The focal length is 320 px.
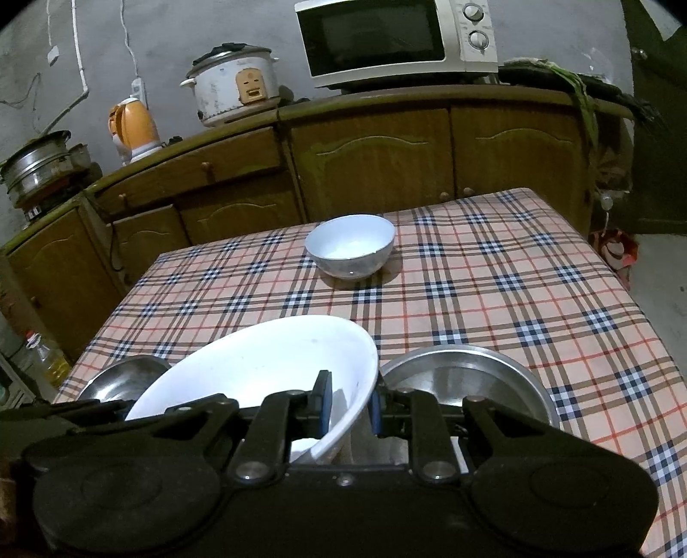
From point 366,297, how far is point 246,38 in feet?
3.81

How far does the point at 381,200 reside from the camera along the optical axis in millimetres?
747

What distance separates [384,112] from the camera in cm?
61.8

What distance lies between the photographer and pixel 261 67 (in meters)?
0.75

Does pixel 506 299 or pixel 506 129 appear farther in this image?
pixel 506 129

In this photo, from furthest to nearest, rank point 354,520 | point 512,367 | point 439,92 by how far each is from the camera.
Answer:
point 439,92 > point 512,367 > point 354,520

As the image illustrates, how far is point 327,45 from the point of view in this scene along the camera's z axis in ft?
1.93

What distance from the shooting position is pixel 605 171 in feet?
2.25

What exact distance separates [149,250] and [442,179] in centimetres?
93.1

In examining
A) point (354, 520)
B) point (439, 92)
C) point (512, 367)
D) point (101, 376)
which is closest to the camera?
point (354, 520)

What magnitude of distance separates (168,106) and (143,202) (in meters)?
0.61

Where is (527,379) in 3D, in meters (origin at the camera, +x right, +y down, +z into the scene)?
(0.156, 0.067, 0.236)

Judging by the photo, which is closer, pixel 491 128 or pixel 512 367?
pixel 512 367

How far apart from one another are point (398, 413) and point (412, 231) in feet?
1.61

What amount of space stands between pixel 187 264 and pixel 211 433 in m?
0.66

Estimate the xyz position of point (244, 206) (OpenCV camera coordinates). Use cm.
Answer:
(-27.2, -25.4, 81.6)

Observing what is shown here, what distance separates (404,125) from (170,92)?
1092mm

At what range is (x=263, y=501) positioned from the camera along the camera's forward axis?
1.86 inches

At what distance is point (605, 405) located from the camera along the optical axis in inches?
8.98

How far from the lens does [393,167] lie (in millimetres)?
694

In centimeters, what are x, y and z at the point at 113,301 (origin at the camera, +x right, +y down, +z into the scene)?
(-90.8, 0.3, 102.5)

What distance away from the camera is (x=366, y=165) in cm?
70.1

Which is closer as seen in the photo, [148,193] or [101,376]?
[101,376]
